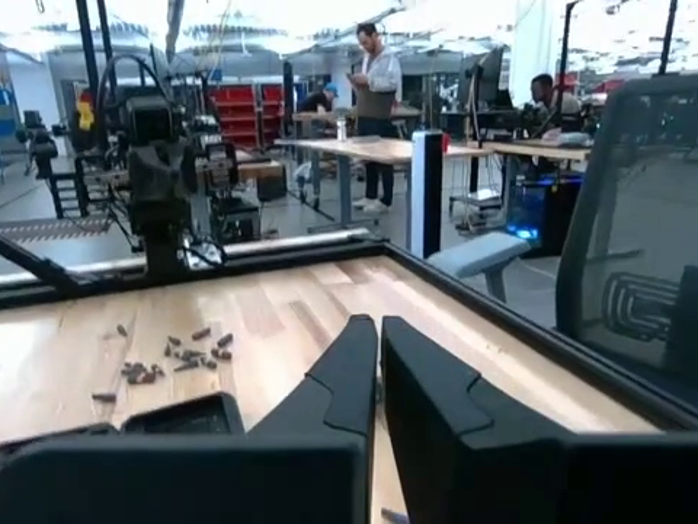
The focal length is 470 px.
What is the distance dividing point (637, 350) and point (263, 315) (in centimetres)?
52.0

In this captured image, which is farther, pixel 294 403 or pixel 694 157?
pixel 694 157

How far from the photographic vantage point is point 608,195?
0.732m

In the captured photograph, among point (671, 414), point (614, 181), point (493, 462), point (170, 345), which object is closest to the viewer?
point (493, 462)

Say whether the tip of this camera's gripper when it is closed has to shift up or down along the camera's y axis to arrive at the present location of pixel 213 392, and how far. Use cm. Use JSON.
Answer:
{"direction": "down", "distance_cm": 9.1}

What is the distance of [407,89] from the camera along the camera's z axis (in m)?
4.521

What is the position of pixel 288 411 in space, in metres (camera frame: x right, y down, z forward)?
(-0.008, 0.020, 0.063)

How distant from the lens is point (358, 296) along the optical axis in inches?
25.23

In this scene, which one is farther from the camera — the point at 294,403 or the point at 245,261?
the point at 245,261

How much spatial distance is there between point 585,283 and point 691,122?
0.260 metres

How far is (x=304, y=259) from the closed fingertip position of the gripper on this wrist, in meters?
0.668

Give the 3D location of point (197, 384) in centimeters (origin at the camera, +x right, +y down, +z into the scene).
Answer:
(-14.3, 11.5, 43.8)

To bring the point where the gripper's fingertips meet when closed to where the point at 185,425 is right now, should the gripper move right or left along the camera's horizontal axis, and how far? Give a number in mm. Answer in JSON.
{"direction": "left", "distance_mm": 138}

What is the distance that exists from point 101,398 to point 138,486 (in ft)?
1.482

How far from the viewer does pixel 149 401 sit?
41.4 centimetres

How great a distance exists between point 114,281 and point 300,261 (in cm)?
27.9

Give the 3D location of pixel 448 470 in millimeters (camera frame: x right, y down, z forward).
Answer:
(13, 28, 64)

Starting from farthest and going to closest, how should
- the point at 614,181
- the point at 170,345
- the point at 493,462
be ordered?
the point at 614,181 → the point at 170,345 → the point at 493,462

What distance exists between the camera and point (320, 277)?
28.28 inches

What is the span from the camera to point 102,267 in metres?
0.708

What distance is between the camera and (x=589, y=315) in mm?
742

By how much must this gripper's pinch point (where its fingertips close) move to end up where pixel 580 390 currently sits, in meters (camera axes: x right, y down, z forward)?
(0.192, 0.092, 0.302)

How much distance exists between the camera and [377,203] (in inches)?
149.93

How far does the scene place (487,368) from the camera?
1.477 feet

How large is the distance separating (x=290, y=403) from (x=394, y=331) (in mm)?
35

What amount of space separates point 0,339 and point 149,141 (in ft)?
0.953

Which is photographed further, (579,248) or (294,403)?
(579,248)
